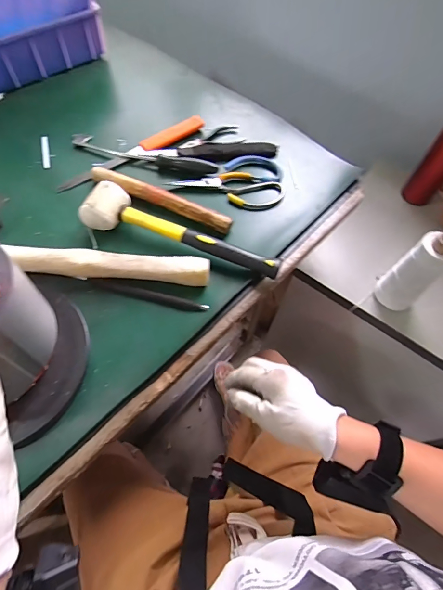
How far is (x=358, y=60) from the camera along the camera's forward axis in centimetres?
108.3

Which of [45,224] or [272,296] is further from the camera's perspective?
[272,296]

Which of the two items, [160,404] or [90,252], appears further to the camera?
[160,404]

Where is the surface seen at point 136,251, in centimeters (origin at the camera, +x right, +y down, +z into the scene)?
(-12.0, -6.2, 49.0)

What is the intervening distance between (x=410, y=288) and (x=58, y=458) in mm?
593

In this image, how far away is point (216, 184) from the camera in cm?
55.5

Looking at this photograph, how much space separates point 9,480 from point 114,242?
33.7cm

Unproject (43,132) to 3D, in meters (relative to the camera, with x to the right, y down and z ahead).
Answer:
(-0.312, -0.285, 0.605)

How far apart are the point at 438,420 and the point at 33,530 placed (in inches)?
36.16

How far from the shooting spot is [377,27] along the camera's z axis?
1.014 meters

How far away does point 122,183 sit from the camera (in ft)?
1.728

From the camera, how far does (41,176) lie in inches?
22.11

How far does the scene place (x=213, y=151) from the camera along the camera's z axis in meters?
0.581

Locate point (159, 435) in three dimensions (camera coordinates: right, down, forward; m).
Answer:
(-0.199, 0.452, 1.114)

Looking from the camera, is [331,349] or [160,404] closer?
[331,349]

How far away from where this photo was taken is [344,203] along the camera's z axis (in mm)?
566

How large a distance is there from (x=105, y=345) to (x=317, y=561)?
0.302 m

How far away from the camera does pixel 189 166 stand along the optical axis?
579 mm

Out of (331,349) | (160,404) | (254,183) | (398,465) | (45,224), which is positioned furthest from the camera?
(160,404)

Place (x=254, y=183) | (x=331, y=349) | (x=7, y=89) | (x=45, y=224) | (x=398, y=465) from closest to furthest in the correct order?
(x=398, y=465) → (x=45, y=224) → (x=254, y=183) → (x=7, y=89) → (x=331, y=349)

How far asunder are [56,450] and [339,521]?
35.8 centimetres

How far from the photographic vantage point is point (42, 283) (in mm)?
442

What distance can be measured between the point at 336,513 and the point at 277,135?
61.0 centimetres
